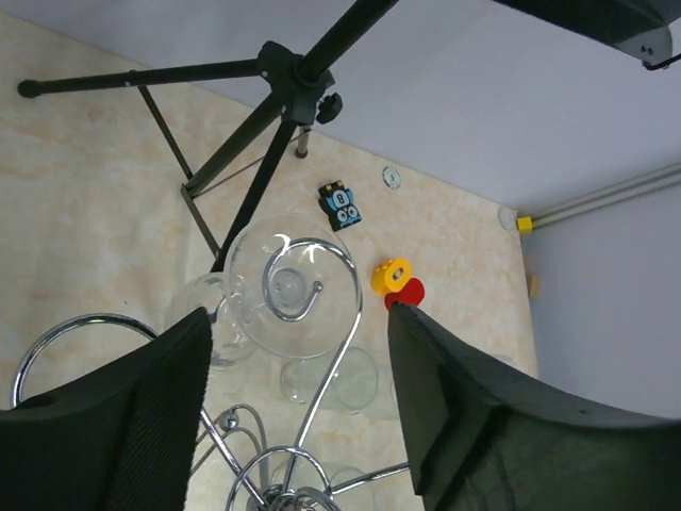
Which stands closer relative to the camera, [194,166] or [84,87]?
[84,87]

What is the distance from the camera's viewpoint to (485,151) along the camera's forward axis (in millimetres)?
802

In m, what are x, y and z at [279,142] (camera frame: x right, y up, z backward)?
(-0.050, 0.091, -0.368)

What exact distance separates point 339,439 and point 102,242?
1.259 ft

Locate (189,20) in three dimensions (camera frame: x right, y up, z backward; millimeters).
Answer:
(-172, 268, -510)

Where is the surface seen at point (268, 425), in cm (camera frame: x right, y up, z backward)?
(-8.8, -20.5, -54.9)

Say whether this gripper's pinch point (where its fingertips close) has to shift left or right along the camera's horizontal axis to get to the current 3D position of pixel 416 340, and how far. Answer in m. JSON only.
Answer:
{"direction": "right", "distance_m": 0.031}

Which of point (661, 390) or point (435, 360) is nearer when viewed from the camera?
point (435, 360)

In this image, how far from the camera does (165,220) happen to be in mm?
532

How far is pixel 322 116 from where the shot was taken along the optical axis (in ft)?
1.202

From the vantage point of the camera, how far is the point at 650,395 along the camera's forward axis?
0.835m

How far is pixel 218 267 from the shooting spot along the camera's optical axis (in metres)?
0.422

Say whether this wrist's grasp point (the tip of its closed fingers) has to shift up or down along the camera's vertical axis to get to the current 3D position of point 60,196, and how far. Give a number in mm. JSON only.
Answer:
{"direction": "up", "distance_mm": 82}

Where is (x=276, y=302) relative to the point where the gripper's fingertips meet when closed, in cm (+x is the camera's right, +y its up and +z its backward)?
(-1.9, -0.3, -6.4)

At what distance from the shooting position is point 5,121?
0.450 metres

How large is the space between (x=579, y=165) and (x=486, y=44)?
39.0 centimetres

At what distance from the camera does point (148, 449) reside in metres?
0.085

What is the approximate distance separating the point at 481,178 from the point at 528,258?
0.279 meters

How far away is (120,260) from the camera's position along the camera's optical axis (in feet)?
1.605

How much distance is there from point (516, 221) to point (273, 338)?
90.5cm

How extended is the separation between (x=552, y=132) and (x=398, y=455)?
550 mm

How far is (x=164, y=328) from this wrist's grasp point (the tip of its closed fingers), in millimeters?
398

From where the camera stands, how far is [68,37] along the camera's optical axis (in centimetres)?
51.3

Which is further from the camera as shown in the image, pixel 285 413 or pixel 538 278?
pixel 538 278

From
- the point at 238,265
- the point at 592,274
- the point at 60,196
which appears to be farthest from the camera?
the point at 592,274

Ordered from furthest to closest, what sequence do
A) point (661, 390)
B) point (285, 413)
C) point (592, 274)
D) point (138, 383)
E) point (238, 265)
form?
point (592, 274)
point (661, 390)
point (285, 413)
point (238, 265)
point (138, 383)

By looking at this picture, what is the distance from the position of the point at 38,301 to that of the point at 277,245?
1.134 ft
